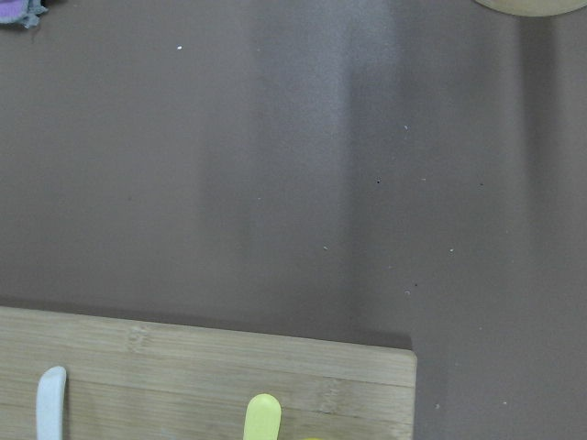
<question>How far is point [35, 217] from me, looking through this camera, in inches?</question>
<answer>In this image, the depth of point [35, 217] is roughly 12.9 in.</answer>
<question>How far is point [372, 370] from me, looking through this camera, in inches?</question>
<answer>In this image, the depth of point [372, 370] is roughly 10.7 in.</answer>
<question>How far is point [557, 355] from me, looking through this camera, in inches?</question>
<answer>In this image, the depth of point [557, 355] is roughly 10.9 in.</answer>
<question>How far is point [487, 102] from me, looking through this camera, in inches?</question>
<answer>In this image, the depth of point [487, 102] is roughly 11.8 in.</answer>
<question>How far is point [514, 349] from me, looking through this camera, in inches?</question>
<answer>In this image, the depth of point [514, 349] is roughly 11.0 in.</answer>
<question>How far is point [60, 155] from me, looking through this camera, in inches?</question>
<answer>In this image, the depth of point [60, 155] is roughly 13.0 in.</answer>
